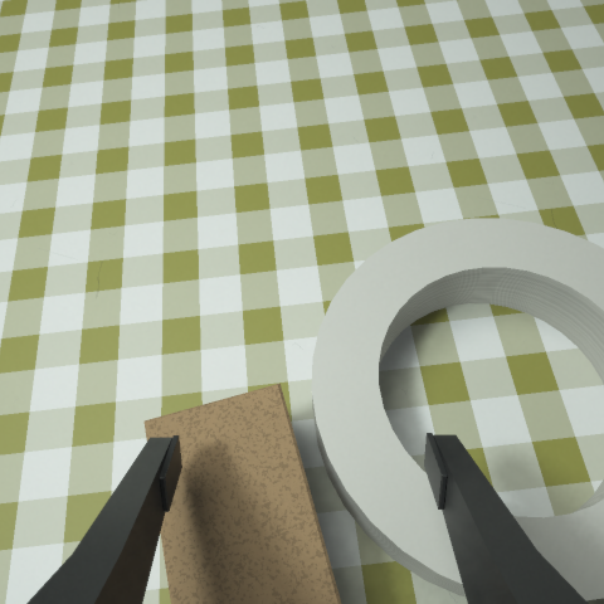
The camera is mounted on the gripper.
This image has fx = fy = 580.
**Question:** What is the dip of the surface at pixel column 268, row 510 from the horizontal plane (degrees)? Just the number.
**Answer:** 0

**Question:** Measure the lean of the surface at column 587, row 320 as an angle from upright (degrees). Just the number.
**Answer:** 0

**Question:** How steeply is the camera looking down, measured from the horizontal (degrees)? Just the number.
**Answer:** 61

